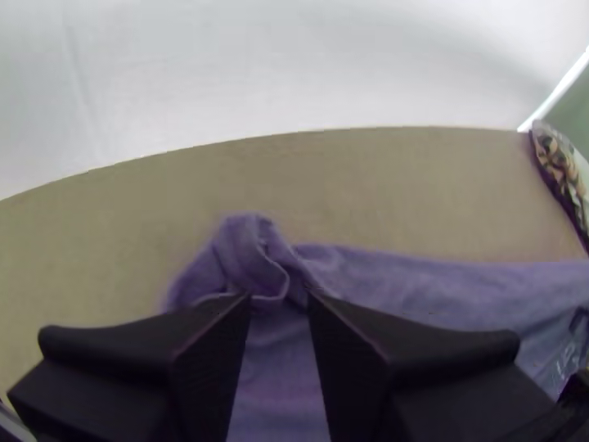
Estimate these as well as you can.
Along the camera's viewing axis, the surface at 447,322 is 18.8 centimetres out.
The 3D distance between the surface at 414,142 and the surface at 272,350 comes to 27.2 centimetres.
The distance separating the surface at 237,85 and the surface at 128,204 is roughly 14.6 centimetres.
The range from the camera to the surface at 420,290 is 19.1 centimetres.
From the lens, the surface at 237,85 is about 23.9 centimetres away.
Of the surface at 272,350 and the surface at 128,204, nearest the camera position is the surface at 272,350.
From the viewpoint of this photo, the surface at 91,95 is 17.0 centimetres away.
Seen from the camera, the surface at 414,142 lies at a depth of 30.2 centimetres.
